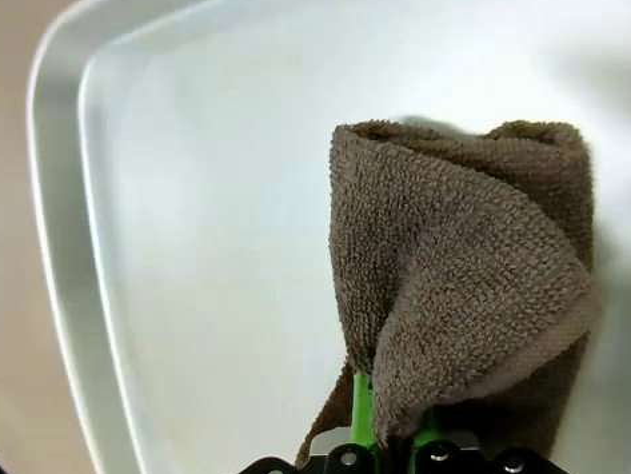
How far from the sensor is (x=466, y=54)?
12.8cm

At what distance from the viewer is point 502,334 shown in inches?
3.89

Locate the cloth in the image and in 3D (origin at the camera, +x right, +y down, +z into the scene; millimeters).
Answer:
(462, 274), at (33, 8, 106)

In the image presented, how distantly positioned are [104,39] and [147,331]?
0.489 ft

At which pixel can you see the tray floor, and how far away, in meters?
(171,194), 0.206 meters

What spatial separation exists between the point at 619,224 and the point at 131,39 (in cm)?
20.8

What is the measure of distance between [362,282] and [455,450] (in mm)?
49

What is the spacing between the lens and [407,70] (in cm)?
13.9

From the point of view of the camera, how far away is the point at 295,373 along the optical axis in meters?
0.186

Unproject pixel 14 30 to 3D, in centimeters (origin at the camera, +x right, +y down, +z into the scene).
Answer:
(-20.4, -14.5, 26.8)

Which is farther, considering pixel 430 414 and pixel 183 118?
pixel 183 118

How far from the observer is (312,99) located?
15.9cm

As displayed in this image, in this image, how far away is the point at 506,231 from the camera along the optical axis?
0.332 ft

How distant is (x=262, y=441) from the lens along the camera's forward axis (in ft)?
0.675

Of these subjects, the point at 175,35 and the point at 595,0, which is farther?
the point at 175,35

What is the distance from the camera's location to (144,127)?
207 millimetres

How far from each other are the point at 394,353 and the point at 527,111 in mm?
74

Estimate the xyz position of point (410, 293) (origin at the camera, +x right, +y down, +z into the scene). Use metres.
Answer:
(0.023, 0.013, 0.113)
